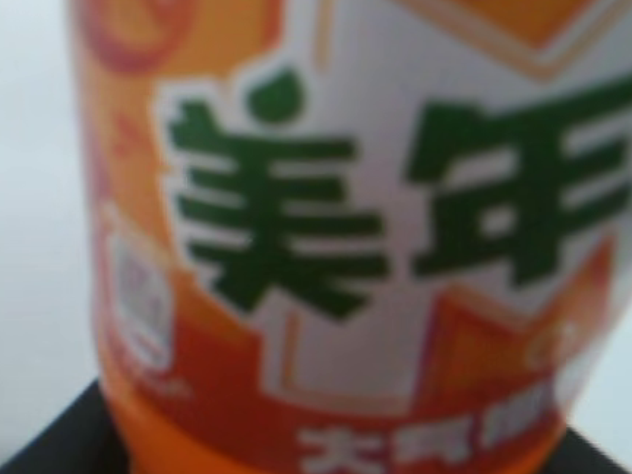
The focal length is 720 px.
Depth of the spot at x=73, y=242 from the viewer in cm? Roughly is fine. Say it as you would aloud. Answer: twenty-six centimetres
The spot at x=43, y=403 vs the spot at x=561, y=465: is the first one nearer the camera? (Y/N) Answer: N
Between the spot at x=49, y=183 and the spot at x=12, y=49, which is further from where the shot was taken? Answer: the spot at x=12, y=49
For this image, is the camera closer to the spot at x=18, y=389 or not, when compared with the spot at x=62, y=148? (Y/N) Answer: Y
